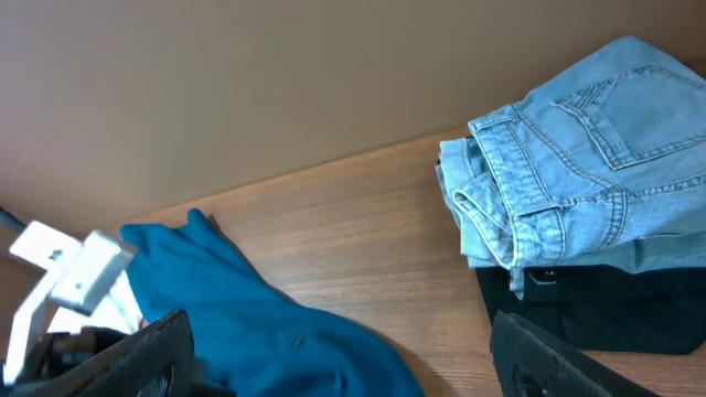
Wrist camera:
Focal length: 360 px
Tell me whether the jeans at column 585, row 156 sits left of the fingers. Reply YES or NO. NO
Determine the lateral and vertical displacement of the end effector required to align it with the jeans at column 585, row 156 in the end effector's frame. right by 9.2 in / down by 1.5 in
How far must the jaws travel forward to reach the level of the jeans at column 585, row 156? 10.6 in
